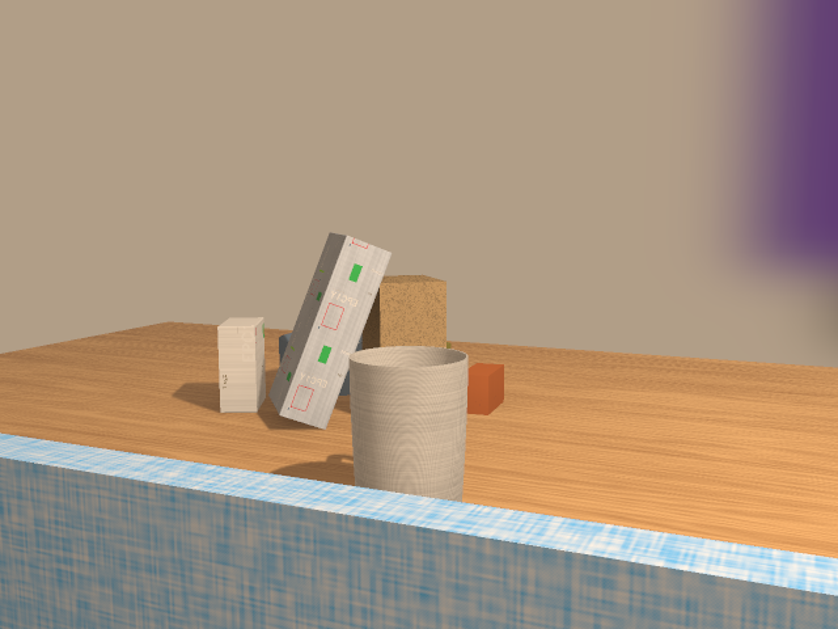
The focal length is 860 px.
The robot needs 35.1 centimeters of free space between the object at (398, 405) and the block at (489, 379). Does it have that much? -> no
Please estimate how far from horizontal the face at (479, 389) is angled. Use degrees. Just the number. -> 90
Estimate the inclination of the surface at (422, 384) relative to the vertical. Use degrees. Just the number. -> 1
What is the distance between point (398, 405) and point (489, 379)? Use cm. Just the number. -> 30.7
